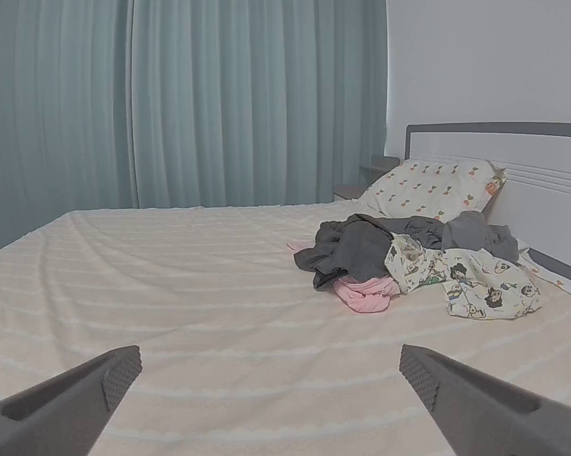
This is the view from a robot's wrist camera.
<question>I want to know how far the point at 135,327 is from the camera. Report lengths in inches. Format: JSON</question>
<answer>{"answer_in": 19.0}</answer>
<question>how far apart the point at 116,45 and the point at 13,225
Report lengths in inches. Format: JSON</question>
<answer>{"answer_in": 58.6}</answer>
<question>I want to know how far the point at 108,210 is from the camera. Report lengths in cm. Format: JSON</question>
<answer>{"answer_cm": 134.8}</answer>
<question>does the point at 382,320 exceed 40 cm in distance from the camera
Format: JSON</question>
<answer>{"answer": true}</answer>
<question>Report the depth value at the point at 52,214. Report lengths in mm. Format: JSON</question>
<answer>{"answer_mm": 1540}</answer>
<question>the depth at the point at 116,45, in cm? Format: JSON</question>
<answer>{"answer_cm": 132.6}</answer>
